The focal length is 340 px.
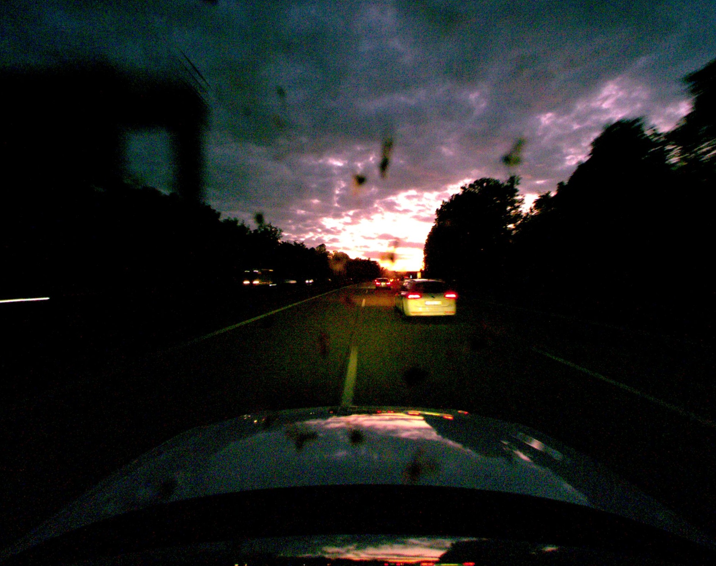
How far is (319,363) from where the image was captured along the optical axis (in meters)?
6.04

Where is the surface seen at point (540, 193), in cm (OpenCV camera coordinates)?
(3883, -1865, 7360)

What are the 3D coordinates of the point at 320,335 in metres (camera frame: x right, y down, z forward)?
(-0.99, 1.35, 9.02)

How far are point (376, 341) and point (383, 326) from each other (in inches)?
100.0

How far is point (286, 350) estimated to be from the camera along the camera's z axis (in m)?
7.19

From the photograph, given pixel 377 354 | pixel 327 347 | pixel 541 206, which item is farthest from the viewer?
pixel 541 206

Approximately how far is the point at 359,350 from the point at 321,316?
21.9 feet

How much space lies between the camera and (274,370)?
5665 mm

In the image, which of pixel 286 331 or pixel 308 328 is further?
pixel 308 328

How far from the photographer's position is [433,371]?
5478 millimetres

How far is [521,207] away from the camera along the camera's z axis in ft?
259

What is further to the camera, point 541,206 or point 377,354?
point 541,206

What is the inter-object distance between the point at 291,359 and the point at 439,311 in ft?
16.7

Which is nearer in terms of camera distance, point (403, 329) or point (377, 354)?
point (377, 354)

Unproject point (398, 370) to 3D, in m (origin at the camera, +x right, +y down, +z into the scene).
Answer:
(0.64, 1.38, 5.54)

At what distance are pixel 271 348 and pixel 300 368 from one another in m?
1.89

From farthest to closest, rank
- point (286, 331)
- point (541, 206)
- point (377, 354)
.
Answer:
point (541, 206) > point (286, 331) > point (377, 354)

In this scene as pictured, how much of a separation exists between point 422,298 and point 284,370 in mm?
5517

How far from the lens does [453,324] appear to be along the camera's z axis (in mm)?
10901

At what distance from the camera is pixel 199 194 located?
12355 millimetres

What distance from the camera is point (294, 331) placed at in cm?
972

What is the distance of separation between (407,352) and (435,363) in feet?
3.22

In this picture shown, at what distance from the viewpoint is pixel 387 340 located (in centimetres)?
817
